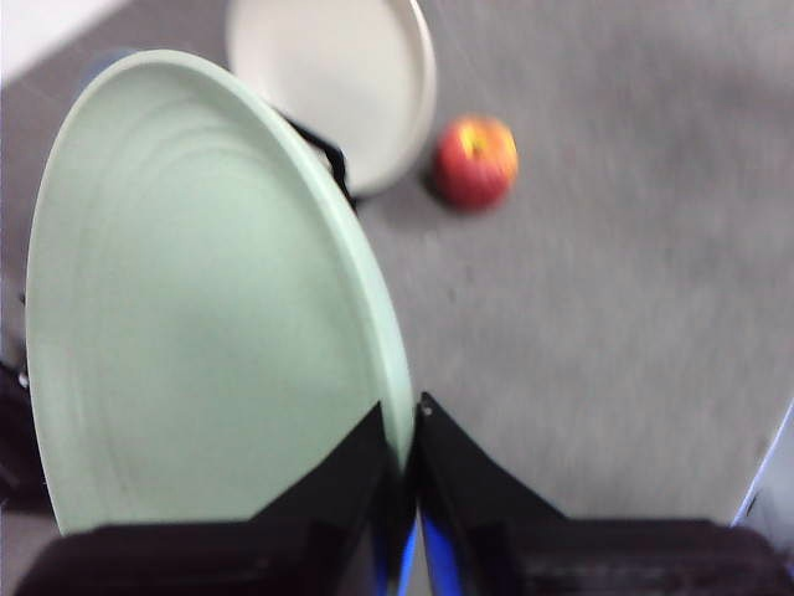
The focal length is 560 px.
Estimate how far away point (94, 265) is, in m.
0.209
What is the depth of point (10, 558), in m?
0.402
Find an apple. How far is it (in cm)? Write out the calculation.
Pixel: (475, 168)
Edges: (436, 158), (517, 168)
Apparent size = sqrt((517 - 436)^2 + (168 - 158)^2) = 82 px
Physical size: about 7.0 cm
Distance = focal length * physical size / apparent size = 560 * 7.0 / 82 = 47.8 cm
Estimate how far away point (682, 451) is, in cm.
40.7
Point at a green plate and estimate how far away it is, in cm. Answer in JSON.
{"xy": [214, 332], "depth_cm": 17.6}
